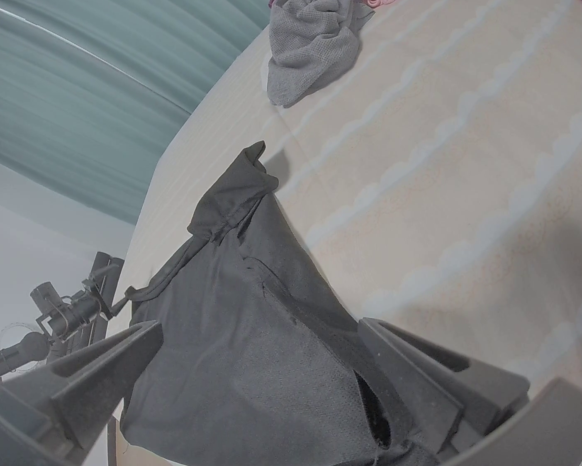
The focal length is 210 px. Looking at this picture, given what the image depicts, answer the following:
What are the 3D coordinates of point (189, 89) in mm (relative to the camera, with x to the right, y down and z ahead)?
(-681, -1008, 1203)

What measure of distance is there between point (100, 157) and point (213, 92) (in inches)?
55.56

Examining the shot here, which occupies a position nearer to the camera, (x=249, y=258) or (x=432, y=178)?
(x=432, y=178)

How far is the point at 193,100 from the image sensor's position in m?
1.28

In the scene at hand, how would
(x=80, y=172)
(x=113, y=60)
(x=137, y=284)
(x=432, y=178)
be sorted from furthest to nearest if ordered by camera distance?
(x=80, y=172), (x=113, y=60), (x=137, y=284), (x=432, y=178)

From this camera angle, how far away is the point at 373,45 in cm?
22.1

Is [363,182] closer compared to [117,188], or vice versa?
[363,182]

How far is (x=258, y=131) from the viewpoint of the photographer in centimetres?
34.1

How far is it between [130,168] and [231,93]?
1.63 metres

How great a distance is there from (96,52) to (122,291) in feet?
5.09

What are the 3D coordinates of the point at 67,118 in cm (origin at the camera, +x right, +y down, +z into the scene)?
(-175.7, -90.9, 99.4)

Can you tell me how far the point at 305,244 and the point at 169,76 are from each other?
5.268 ft

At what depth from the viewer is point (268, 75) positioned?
12.15 inches

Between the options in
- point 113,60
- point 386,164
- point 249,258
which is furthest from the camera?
point 113,60

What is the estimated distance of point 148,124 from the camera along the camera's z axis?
4.293 feet

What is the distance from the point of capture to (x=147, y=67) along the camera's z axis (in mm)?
977

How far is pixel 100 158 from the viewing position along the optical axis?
4.545 ft

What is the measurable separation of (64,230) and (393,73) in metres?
2.74

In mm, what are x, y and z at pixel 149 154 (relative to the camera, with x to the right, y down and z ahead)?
(-1199, -676, 1522)

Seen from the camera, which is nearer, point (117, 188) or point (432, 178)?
point (432, 178)

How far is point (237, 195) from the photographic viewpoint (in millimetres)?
245

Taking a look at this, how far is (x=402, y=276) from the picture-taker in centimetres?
13.4

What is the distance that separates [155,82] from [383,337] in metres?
1.75
